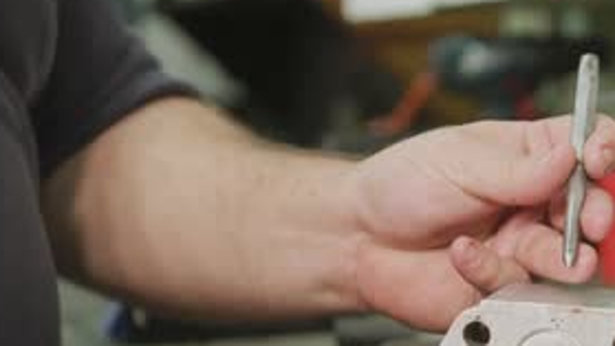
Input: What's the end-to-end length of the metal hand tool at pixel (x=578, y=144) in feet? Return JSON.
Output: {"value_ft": 0.4}
